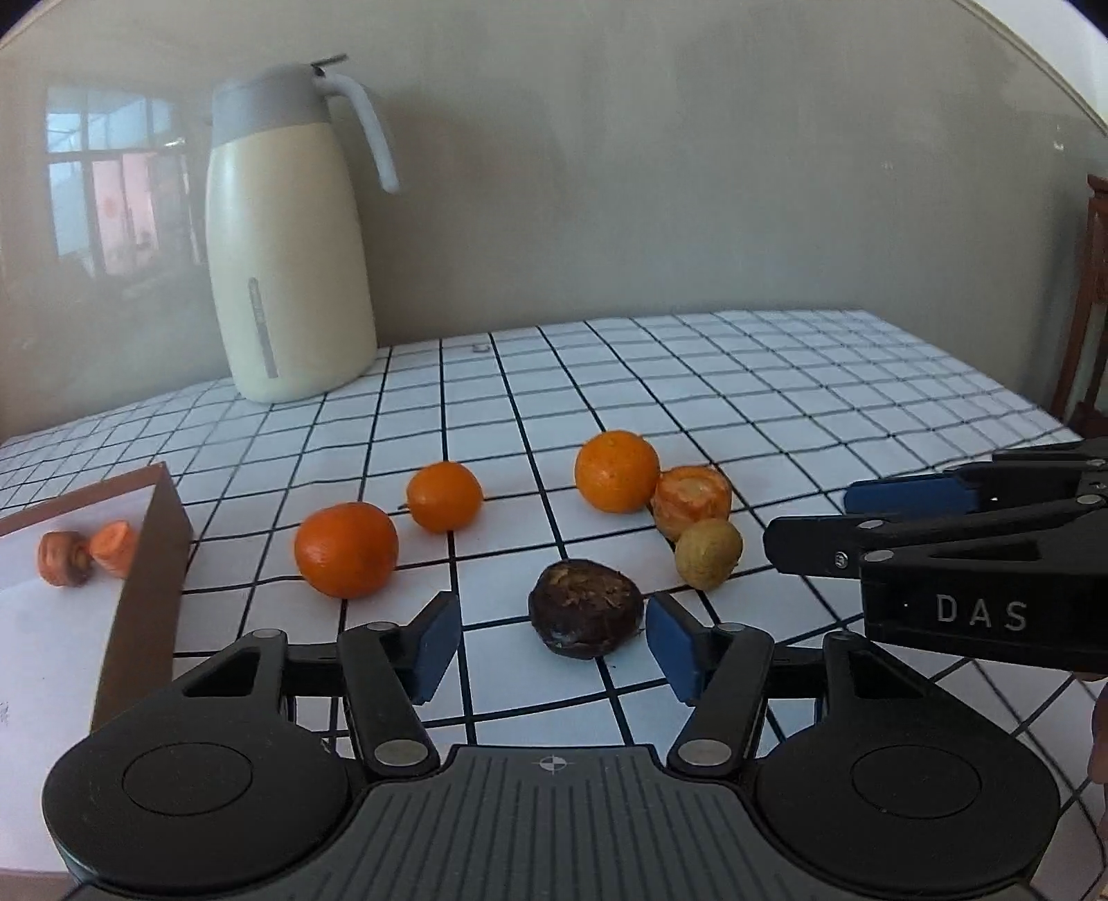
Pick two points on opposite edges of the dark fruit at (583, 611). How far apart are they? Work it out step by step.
Physical size: about 3.4 cm
Opposite edges: (569, 656), (600, 563)
Size in pixels = sqrt((600 - 569)^2 + (656 - 563)^2) = 98 px
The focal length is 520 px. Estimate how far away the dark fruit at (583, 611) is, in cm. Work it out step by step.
Depth = focal length * physical size / size in pixels = 520 * 3.4 / 98 = 18.0 cm
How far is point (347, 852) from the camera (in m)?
0.041
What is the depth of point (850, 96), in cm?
42.1
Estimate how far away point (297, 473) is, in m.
0.286
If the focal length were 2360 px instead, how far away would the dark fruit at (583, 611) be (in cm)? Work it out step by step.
Depth = focal length * physical size / size in pixels = 2360 * 3.4 / 98 = 81.9 cm
